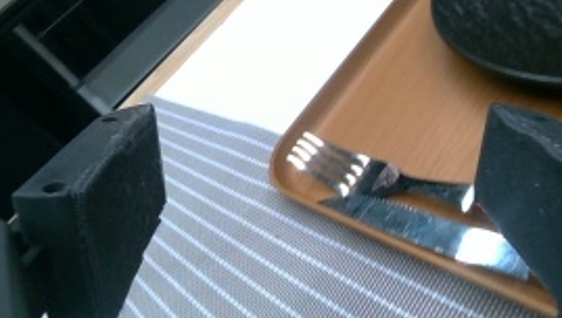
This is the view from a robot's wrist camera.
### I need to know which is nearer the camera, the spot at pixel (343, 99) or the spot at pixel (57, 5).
the spot at pixel (343, 99)

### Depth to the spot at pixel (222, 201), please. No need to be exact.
29 centimetres

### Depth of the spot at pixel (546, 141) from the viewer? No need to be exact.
9 centimetres

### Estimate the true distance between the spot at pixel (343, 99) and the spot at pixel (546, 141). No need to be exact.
20 centimetres

